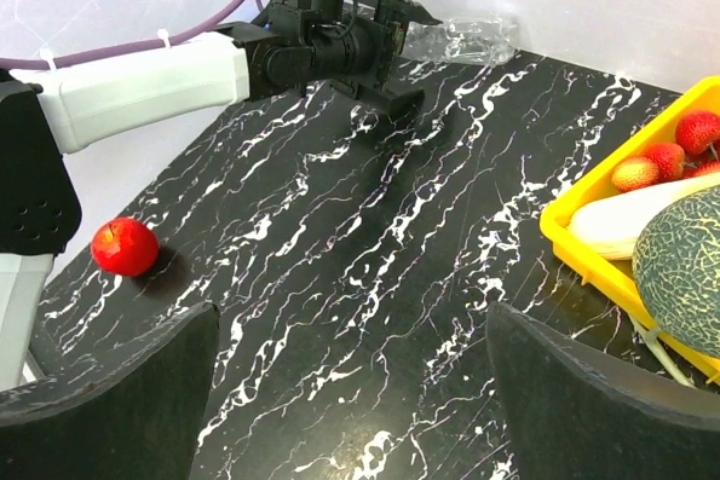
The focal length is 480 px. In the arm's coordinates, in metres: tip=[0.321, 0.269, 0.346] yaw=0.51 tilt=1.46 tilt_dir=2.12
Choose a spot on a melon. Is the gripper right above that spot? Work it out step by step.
Melon: pixel (686, 259)
Spot straight below the gripper: (469, 477)
Error right in the image ≈ 0.164 m
Error up in the image ≈ 0.093 m
Image right, in the arm's axes = (cos(yaw), sin(yaw)) = (cos(0.51), sin(0.51)) = (0.873, 0.488)
Image up, in the arm's axes = (-sin(yaw), cos(yaw)) = (-0.488, 0.873)
Move = error right × image right + error up × image up = 0.164 × (0.873, 0.488) + 0.093 × (-0.488, 0.873) = (0.098, 0.161) m
Goal = tip + move = (0.321, 0.269) + (0.098, 0.161) = (0.419, 0.430) m
Length of the move = √(0.098² + 0.161²) = 0.188 m
Lined up (within 0.02 m)? 0.188 ≥ 0.02, so no
